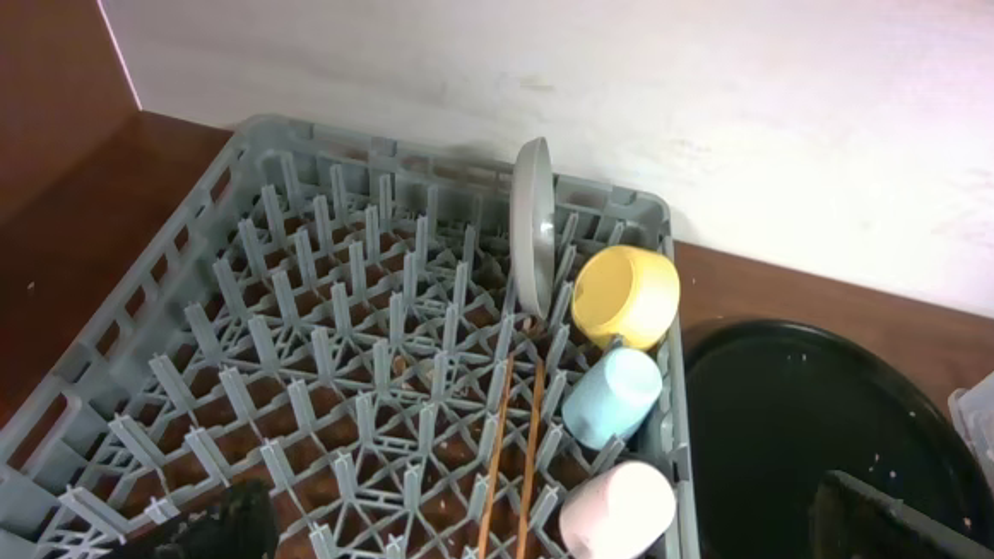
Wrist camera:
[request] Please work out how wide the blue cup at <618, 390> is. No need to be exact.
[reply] 6 cm
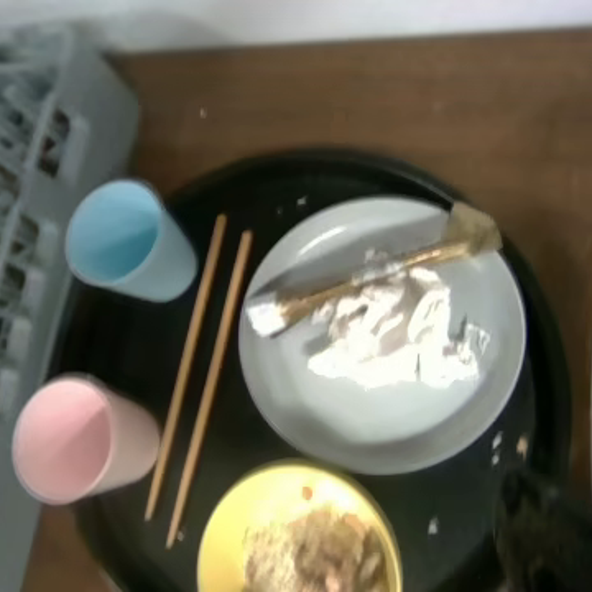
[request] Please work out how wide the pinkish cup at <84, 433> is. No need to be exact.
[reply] 9 cm
